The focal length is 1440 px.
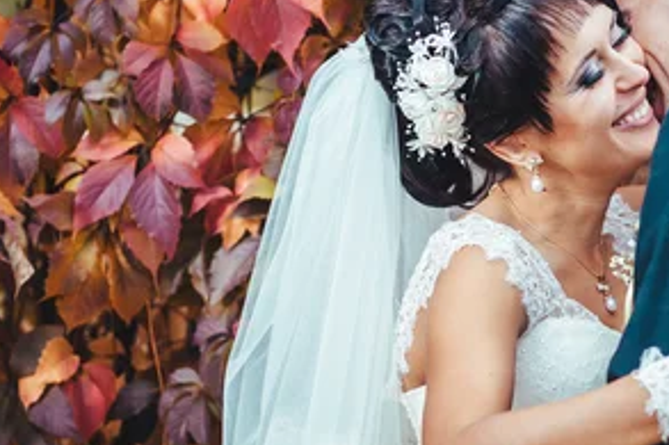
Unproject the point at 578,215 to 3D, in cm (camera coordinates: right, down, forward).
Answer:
(40, -1, 237)

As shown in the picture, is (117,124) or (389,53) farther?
(117,124)

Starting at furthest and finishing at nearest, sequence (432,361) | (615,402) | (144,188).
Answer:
(144,188) → (432,361) → (615,402)

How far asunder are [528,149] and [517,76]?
0.13 metres

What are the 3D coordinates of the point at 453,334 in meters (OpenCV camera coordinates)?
(0.17, 0.16, 2.06)

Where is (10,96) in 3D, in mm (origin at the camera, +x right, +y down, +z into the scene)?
(-643, -249, 2878)

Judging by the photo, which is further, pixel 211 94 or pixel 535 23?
pixel 211 94

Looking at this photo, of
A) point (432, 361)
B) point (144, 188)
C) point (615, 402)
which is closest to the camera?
point (615, 402)

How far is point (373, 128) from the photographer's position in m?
2.37

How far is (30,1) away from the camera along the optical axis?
3075mm

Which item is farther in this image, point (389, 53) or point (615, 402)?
point (389, 53)

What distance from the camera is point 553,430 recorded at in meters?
1.77

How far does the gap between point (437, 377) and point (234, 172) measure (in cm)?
96

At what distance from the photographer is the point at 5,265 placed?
2881 millimetres

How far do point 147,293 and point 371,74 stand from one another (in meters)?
0.77

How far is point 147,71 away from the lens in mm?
2769

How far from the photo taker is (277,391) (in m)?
2.37

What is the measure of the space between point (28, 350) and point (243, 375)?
0.67 metres

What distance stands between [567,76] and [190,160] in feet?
2.65

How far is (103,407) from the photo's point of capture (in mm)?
2882

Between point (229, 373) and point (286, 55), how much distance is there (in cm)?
63

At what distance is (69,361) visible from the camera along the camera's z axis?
288 cm

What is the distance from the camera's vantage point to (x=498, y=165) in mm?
2403
